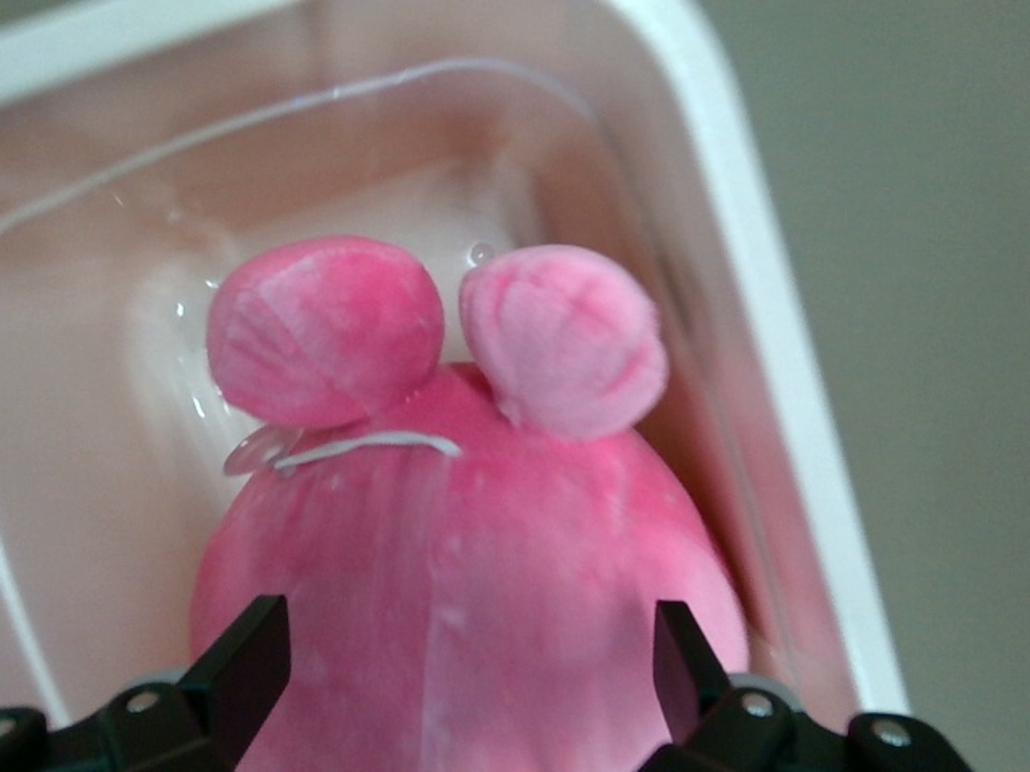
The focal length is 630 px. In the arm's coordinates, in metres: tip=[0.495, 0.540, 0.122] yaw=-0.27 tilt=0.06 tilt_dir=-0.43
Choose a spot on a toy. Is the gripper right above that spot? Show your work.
Toy: pixel (470, 531)
Going straight down, the gripper lands at: (478, 615)
Gap right in the image ≈ -0.001 m
Gap up in the image ≈ 0.020 m
Image right, in the arm's axes = (cos(yaw), sin(yaw)) = (cos(-0.27), sin(-0.27)) = (0.964, -0.267)
Image up, in the arm's axes = (-sin(yaw), cos(yaw)) = (0.267, 0.964)
Move = gap right × image right + gap up × image up = -0.001 × (0.964, -0.267) + 0.020 × (0.267, 0.964) = (0.004, 0.020) m
New position = tip + move = (0.495, 0.540) + (0.004, 0.020) = (0.499, 0.560) m
Length of the move = √(0.004² + 0.020²) = 0.02040 m
Lined up (within 0.02 m)? 0.02040 ≥ 0.02, so no
